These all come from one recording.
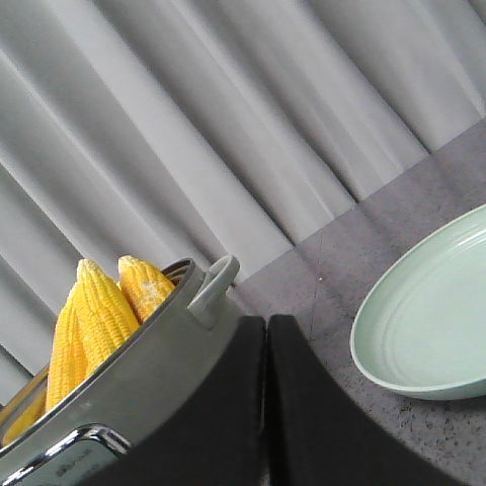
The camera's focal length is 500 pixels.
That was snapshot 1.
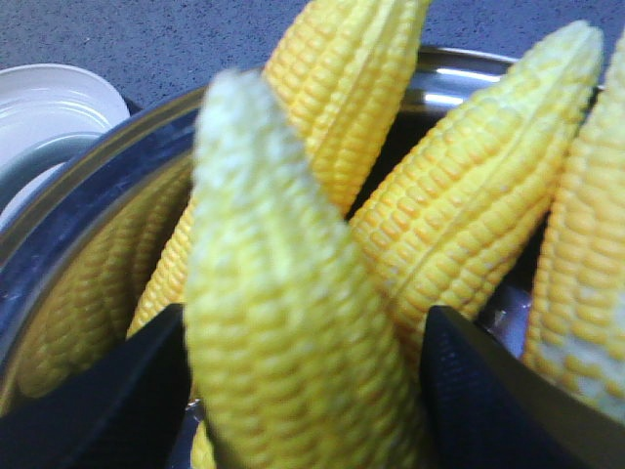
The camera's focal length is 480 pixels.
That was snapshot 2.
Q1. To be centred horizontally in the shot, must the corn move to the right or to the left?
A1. left

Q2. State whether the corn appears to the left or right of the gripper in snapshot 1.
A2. left

